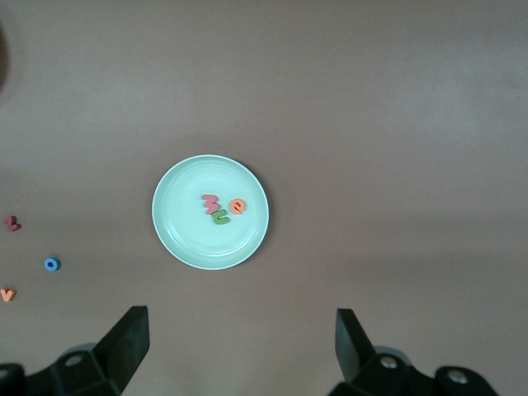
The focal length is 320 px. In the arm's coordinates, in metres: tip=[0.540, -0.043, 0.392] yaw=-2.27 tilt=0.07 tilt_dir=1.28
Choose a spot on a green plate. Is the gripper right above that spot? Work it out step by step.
Green plate: pixel (171, 238)
Spot straight below the gripper: (272, 201)
Error right in the picture ≈ -0.178 m
Error up in the picture ≈ -0.065 m
Picture right, in the arm's axes = (cos(yaw), sin(yaw)) = (cos(-2.27), sin(-2.27)) = (-0.644, -0.765)
Picture up, in the arm's axes = (-sin(yaw), cos(yaw)) = (0.765, -0.644)
Move = error right × picture right + error up × picture up = -0.178 × (-0.644, -0.765) + (-0.065) × (0.765, -0.644) = (0.065, 0.178) m
Target = tip + move = (0.540, -0.043) + (0.065, 0.178) = (0.605, 0.135) m
Length of the move = √(0.065² + 0.178²) = 0.189 m
Lined up (within 0.02 m)? 0.189 ≥ 0.02, so no
